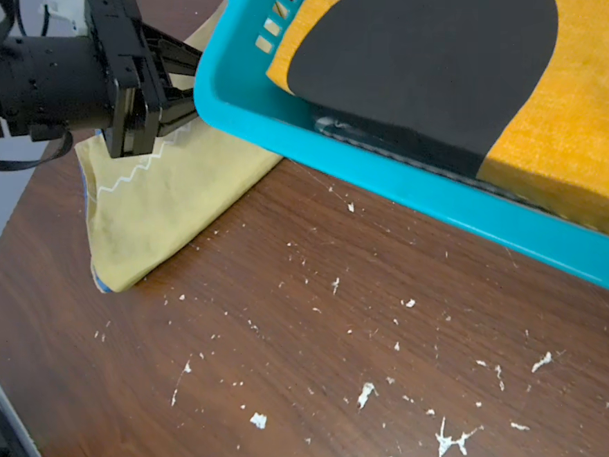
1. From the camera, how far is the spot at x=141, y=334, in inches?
16.7 inches
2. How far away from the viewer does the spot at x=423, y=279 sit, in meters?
0.270 meters
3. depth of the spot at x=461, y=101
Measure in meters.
0.196 meters
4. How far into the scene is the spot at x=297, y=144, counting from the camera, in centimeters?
20.7 centimeters
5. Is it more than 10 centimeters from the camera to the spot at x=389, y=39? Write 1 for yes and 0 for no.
1
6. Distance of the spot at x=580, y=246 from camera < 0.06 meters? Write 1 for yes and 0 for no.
0
